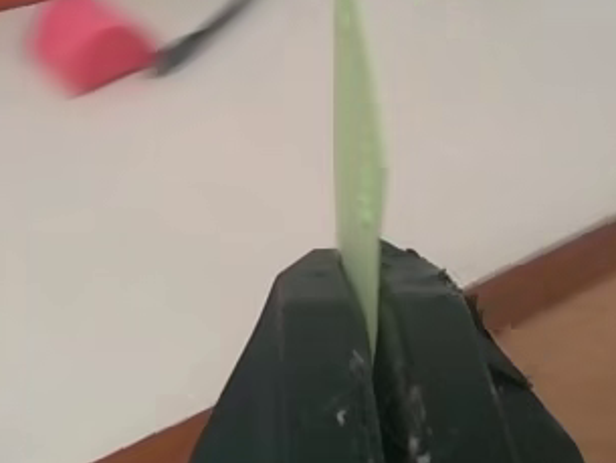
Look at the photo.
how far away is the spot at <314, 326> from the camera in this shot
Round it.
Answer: Roughly 7 centimeters.
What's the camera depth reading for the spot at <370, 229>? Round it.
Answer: I'd estimate 9 centimeters.
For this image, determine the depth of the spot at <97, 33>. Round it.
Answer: Maybe 35 centimeters.
